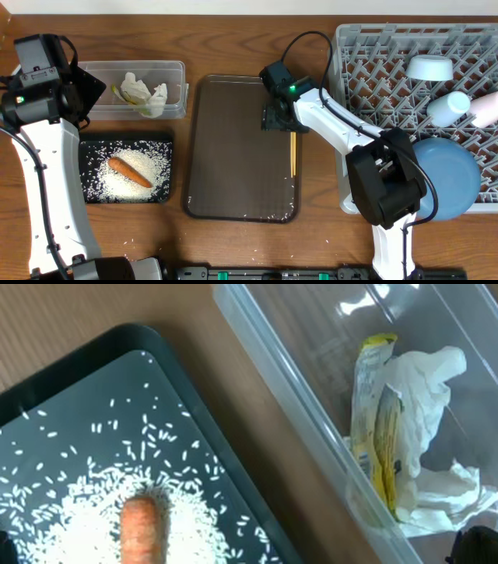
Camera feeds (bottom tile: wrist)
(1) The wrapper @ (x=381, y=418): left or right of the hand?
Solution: right
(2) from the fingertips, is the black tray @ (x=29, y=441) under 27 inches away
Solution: yes
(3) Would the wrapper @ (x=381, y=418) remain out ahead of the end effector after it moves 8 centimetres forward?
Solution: yes
